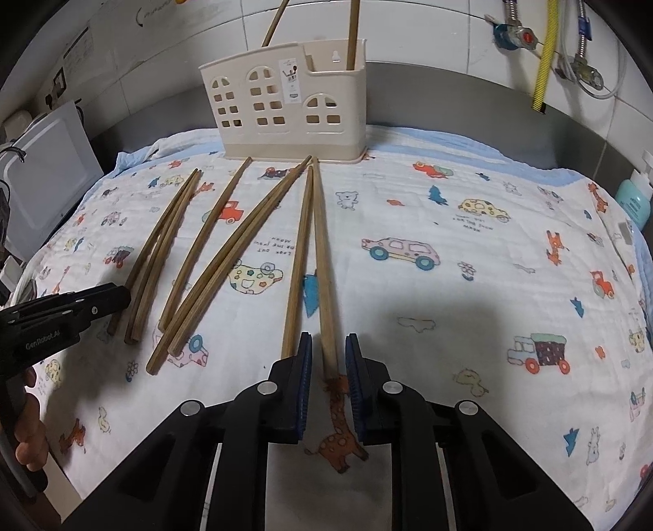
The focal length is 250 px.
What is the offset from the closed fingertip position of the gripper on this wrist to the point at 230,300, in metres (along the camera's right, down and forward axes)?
(-0.063, -0.021, 0.027)

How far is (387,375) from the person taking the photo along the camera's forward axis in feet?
0.285

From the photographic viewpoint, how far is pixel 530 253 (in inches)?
6.33

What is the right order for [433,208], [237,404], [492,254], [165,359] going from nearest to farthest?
[237,404] < [165,359] < [492,254] < [433,208]

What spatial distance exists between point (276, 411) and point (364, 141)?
0.945ft

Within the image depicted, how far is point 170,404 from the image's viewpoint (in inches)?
4.47

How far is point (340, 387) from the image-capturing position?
4.66 inches

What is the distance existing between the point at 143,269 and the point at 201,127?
12.47 inches

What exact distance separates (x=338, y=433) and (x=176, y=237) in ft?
0.689

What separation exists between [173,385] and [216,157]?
31.4 cm

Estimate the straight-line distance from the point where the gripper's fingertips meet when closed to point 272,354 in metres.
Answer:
0.031

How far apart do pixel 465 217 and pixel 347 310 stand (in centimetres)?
13.9

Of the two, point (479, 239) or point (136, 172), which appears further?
point (136, 172)

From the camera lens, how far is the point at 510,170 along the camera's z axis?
251 mm

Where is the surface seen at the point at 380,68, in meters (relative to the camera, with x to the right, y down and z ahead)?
(0.074, -0.284, 0.248)

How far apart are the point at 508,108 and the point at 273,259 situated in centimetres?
38.9

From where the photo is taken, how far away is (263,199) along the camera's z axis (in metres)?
0.214

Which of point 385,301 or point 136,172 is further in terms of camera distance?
point 136,172

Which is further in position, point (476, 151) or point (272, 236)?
point (476, 151)

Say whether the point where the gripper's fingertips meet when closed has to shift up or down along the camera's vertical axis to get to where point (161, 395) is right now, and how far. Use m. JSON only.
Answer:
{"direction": "down", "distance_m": 0.035}

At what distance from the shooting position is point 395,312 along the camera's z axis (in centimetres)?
14.3

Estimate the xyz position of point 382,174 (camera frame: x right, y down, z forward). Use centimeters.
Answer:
(5.9, -10.7, 24.0)

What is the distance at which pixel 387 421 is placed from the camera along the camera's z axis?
6.6cm

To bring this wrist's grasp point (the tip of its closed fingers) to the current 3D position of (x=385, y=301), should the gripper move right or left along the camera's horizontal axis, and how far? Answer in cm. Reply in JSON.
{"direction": "right", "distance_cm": 3.5}

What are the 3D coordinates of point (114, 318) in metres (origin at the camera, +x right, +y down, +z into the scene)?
(-0.176, 0.034, 0.152)

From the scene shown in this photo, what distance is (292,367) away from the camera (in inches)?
3.53

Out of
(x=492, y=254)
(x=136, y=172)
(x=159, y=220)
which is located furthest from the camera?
(x=136, y=172)
